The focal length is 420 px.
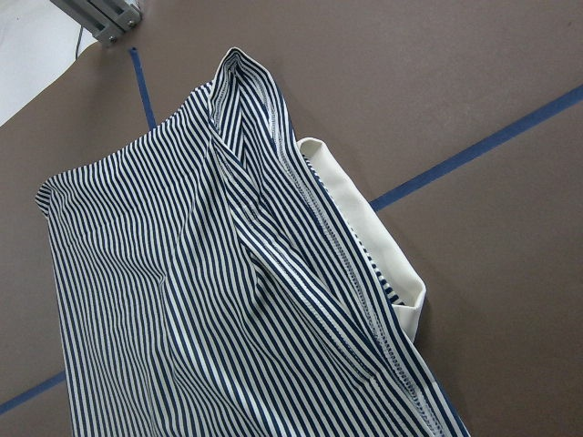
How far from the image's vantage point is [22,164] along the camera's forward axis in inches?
22.48

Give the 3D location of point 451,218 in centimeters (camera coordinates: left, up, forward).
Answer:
(-11.5, -0.1, 30.4)

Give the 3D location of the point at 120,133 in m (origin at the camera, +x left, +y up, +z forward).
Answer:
(0.204, 0.100, 0.500)

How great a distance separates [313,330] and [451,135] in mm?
181

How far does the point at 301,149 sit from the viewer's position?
0.36m

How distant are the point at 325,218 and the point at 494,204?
0.12 m

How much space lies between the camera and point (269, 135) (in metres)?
0.38

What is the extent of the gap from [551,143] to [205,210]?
0.28 metres

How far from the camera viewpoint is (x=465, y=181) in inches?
12.07

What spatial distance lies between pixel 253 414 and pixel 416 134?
0.812ft

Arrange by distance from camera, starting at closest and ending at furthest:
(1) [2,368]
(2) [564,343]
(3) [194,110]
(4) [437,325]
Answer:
(2) [564,343]
(4) [437,325]
(3) [194,110]
(1) [2,368]

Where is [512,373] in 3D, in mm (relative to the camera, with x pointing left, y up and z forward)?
(-137, -98, 261)

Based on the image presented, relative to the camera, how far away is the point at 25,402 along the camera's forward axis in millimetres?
439

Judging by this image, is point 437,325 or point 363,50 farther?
point 363,50

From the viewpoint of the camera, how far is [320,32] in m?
0.41

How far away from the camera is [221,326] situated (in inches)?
13.88

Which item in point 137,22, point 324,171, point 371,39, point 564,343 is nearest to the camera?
point 564,343

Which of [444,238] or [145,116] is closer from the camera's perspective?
[444,238]

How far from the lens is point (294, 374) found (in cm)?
31.7

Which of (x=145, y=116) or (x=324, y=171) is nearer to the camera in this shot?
(x=324, y=171)

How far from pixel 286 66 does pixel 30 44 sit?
75.0 cm

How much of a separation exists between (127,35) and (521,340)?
54.8cm

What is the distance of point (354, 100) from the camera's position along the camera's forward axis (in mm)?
369
